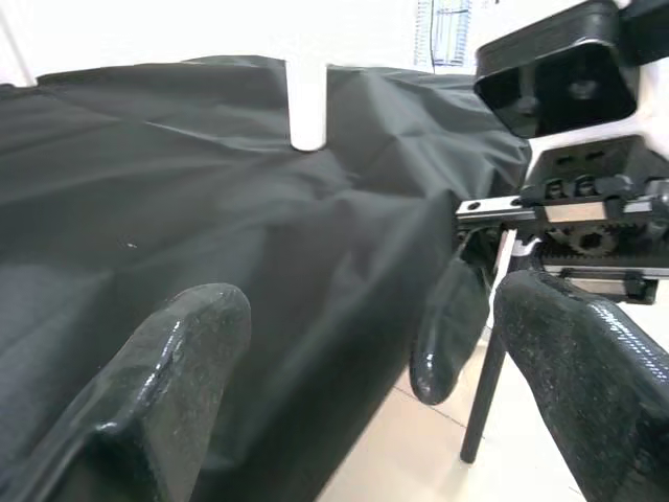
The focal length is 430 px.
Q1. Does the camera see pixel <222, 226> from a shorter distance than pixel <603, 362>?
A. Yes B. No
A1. B.

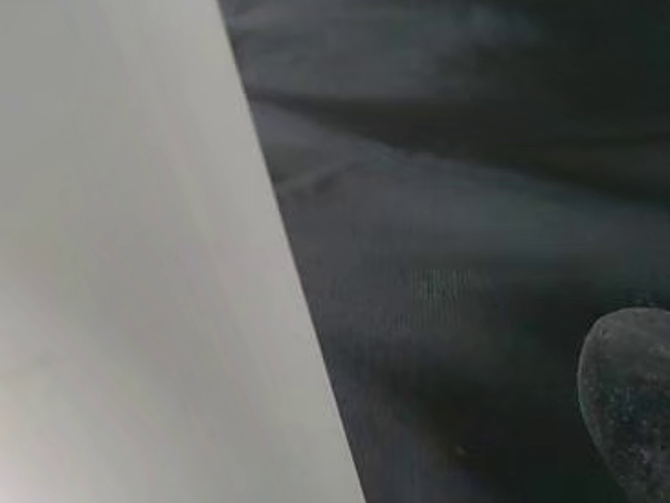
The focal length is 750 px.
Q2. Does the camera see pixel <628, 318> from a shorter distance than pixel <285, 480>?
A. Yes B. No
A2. B.

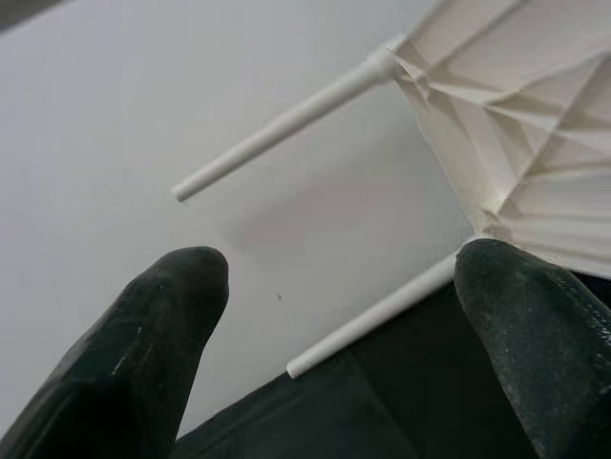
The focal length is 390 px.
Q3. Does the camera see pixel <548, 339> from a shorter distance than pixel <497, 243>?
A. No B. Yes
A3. B.

